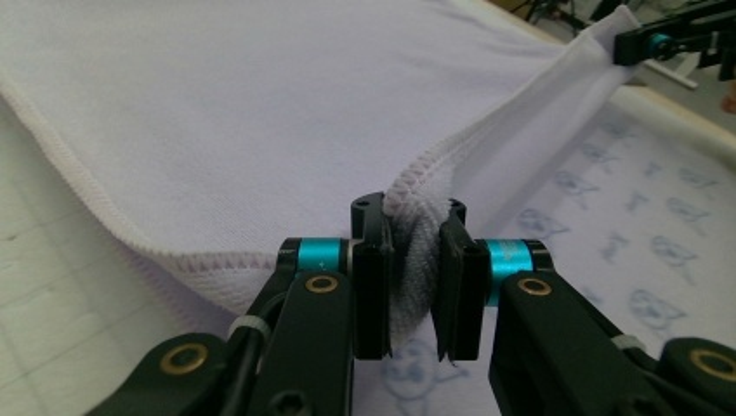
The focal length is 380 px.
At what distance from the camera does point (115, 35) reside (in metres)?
0.216

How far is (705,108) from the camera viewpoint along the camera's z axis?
2.438 metres

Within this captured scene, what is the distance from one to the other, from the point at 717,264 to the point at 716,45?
0.153 m

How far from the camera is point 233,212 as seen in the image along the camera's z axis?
14.7 cm

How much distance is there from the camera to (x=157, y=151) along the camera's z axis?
0.544 feet

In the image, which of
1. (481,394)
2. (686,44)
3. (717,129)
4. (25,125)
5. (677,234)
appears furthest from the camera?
(717,129)

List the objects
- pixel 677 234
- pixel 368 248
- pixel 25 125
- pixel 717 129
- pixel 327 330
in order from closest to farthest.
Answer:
pixel 327 330 → pixel 368 248 → pixel 25 125 → pixel 677 234 → pixel 717 129

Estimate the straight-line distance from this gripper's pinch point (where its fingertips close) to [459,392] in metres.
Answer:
0.060

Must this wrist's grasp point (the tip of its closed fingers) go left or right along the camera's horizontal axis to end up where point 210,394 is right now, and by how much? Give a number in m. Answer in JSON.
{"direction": "left", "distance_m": 0.030}

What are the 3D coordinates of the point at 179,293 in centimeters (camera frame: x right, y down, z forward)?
(-5.8, 2.7, 11.6)

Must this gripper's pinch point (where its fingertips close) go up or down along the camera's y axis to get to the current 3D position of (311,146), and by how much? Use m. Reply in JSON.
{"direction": "up", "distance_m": 0.039}

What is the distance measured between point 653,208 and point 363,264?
0.240 m

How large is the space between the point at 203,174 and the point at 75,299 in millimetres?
66

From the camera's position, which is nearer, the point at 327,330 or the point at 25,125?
the point at 327,330

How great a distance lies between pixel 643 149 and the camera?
28.8 centimetres

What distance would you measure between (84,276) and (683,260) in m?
0.279

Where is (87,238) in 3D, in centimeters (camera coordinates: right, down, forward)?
(-9.7, 1.1, 12.9)

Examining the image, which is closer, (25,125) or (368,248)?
(368,248)

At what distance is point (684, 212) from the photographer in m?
0.241

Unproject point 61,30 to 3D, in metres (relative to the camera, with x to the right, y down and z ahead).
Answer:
(-0.172, -0.100, 0.210)

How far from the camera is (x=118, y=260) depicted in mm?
127

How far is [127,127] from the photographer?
17.2cm

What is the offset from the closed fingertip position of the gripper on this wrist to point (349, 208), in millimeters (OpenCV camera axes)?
(-18, -7, 54)

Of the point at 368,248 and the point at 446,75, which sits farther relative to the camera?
the point at 446,75

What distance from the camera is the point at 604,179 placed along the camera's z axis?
0.243m

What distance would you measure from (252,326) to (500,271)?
0.160 feet

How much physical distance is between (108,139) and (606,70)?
32.0 cm
